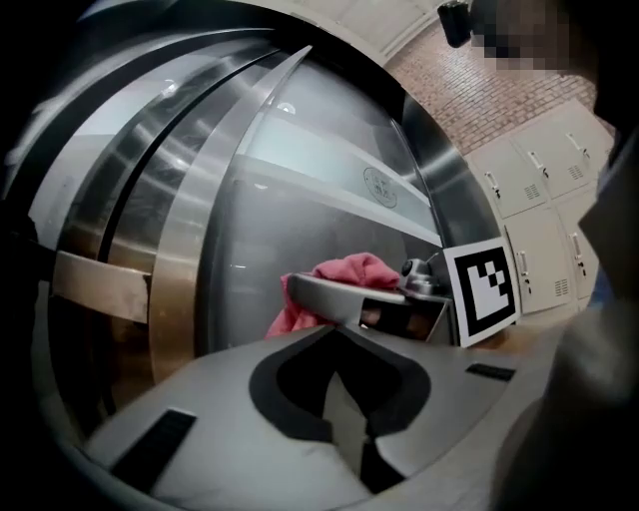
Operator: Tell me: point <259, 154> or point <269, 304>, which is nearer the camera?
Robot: point <269, 304>
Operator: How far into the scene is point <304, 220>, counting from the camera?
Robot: 216 mm
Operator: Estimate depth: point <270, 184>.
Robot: 203 mm
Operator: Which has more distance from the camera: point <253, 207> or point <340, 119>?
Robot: point <340, 119>
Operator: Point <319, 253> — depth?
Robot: 212 mm
